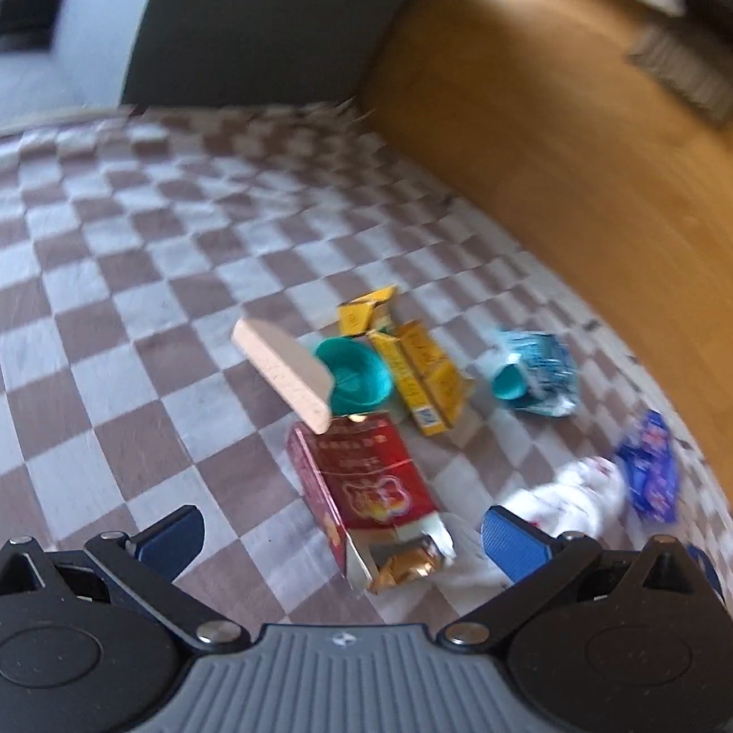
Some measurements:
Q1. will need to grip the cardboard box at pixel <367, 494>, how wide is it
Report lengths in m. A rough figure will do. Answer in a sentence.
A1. The width of the cardboard box at pixel <367, 494> is 0.06 m.

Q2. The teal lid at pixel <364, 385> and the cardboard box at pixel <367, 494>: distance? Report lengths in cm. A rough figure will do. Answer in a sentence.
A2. The Euclidean distance from the teal lid at pixel <364, 385> to the cardboard box at pixel <367, 494> measures 9 cm.

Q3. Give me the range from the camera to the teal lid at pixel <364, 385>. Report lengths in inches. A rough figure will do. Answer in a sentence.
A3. The range from the camera to the teal lid at pixel <364, 385> is 10 in.

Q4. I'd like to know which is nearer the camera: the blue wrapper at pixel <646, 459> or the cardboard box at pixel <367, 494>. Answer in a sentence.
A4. The blue wrapper at pixel <646, 459> and the cardboard box at pixel <367, 494> differ in depth, and the closer of them is the cardboard box.

